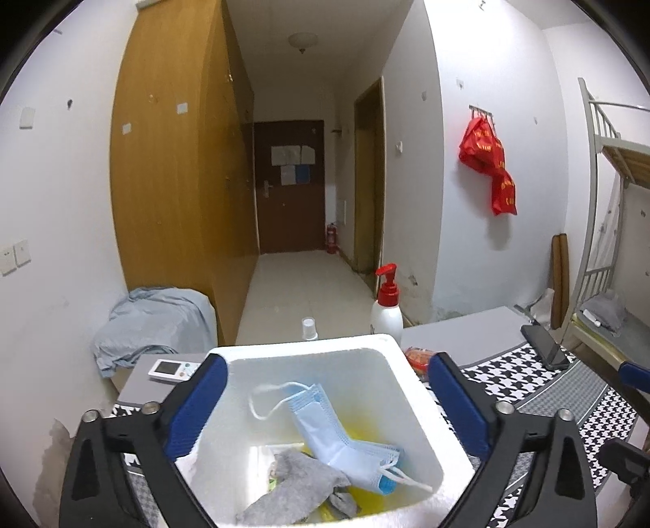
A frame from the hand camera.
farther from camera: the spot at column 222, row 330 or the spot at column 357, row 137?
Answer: The spot at column 357, row 137.
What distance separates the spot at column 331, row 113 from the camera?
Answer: 10.3 ft.
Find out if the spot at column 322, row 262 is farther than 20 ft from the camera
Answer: Nope.
